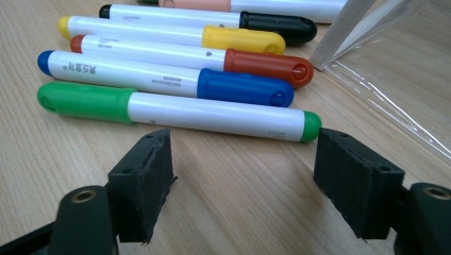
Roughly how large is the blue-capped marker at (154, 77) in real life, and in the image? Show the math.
Real span ≈ 13.4 cm
Edge pixels: (38, 63), (292, 95)
Apparent span = √((292 - 38)² + (95 - 63)²) = 256 px
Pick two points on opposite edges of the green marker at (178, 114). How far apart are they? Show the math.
Real span ≈ 1.4 cm
Edge pixels: (177, 125), (180, 97)
Apparent span = √((180 - 177)² + (125 - 97)²) = 28 px
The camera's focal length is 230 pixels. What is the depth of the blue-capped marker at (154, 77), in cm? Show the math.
Distance = focal length · real span / apparent span = 230 · 13.4 / 256 = 12.0 cm
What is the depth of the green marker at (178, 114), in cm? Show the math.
Distance = focal length · real span / apparent span = 230 · 1.4 / 28 = 11.5 cm
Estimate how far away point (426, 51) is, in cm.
14.8
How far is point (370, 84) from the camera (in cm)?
13.4
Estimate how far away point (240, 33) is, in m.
0.129
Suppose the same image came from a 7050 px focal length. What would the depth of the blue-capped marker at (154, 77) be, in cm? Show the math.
Distance = focal length · real span / apparent span = 7050 · 13.4 / 256 = 369.0 cm
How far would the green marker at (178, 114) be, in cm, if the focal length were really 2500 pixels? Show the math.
Distance = focal length · real span / apparent span = 2500 · 1.4 / 28 = 125.0 cm
